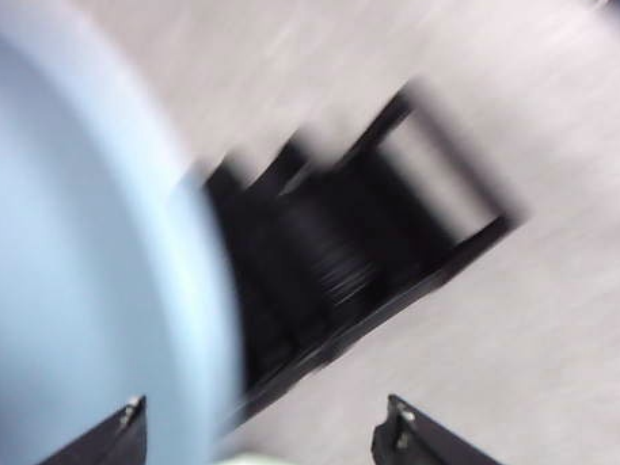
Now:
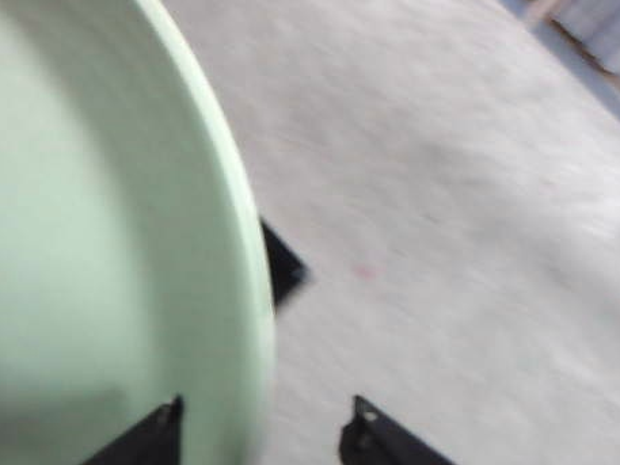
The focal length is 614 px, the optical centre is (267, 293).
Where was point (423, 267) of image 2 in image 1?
[564, 254]
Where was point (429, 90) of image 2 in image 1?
[571, 121]
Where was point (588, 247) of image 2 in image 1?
out of view
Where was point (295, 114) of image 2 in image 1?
[469, 130]
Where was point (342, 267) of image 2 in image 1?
[504, 244]
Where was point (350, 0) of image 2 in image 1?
[510, 46]
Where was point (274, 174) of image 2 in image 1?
hidden
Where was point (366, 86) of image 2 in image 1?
[522, 114]
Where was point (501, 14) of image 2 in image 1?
out of view
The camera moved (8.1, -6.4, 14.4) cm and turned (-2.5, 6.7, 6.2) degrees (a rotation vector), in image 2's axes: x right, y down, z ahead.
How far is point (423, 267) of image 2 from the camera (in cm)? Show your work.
In image 1: (564, 254)
Lens distortion: small
Without the rotation = (564, 254) rotated by (2.5, -6.7, -6.2) degrees = (474, 203)
Shift in y = 203 − 267 = -64 px
Pixels from centre = 203 − 293 = -90 px
Depth = (focal length × move down − pixels from centre × move ahead) / shift = (614 × (-6.4) − (-90) × 14.4) / (-64) = (-3929.6 − (-1296)) / (-64) = -2633.6 / (-64) = 41.1 cm
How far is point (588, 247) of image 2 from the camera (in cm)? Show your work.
In image 1: out of view, so can't triangulate
Depth by eye ≈ 52.0 cm
